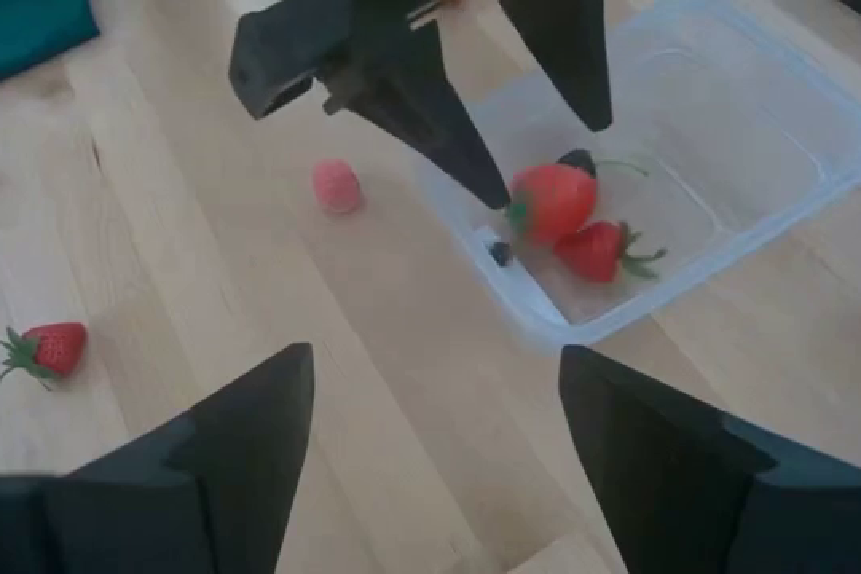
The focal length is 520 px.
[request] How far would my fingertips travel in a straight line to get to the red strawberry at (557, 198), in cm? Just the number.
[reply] 19.4
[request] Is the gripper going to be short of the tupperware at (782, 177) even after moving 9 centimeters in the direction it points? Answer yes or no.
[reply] Yes
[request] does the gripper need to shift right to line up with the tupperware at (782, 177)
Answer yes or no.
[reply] Yes
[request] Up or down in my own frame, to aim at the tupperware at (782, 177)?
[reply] up
